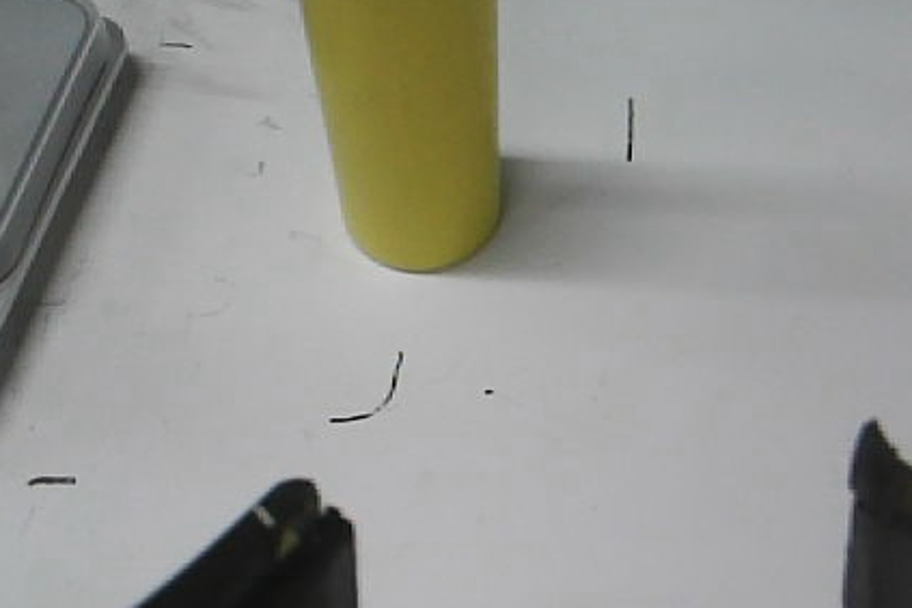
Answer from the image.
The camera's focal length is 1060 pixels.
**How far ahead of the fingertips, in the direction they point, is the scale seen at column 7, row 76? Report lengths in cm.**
31.2 centimetres

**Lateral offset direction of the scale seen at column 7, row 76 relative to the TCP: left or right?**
Left

